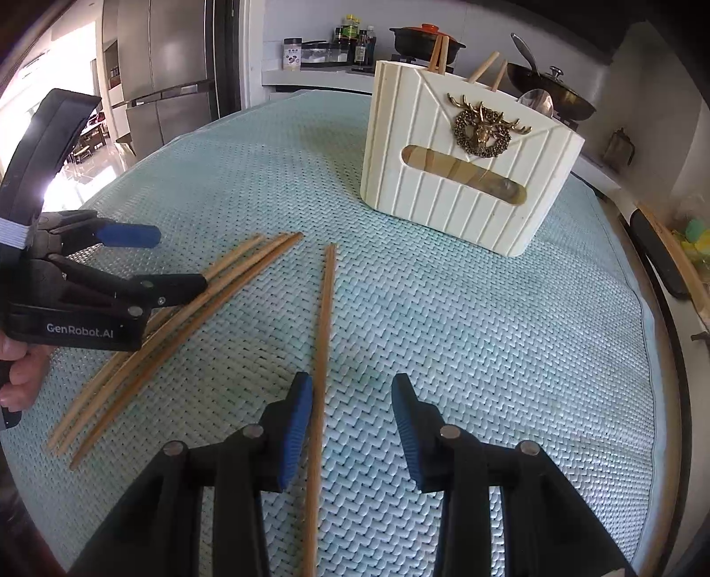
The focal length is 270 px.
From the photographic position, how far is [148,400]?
113 millimetres

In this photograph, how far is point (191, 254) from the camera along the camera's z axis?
179 mm

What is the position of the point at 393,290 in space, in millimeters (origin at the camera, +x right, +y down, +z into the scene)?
(27, -11, 171)

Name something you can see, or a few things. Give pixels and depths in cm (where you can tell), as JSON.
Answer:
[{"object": "black pot", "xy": [426, 40]}, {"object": "single chopstick", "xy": [326, 311], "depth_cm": 15.6}, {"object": "cream ribbed utensil holder", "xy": [466, 177], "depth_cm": 16.7}, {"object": "fridge", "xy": [172, 66]}, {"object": "wok", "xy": [554, 90]}]

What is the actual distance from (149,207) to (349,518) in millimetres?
313

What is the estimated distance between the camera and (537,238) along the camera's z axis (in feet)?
0.758

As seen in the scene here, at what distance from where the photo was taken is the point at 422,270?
0.184 meters

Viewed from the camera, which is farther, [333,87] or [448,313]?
[333,87]

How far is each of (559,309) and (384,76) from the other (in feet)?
0.723

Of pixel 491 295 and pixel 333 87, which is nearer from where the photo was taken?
pixel 491 295

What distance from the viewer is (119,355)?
4.72 inches

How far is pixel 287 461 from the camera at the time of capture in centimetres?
6.6

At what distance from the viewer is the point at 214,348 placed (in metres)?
0.136

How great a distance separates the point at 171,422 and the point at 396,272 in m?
0.164

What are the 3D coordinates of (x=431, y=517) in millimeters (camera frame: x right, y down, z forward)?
(38, 99, 96)

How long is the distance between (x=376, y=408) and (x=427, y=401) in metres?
0.028

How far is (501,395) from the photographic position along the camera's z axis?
0.444 feet

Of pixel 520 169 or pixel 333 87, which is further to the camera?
pixel 333 87
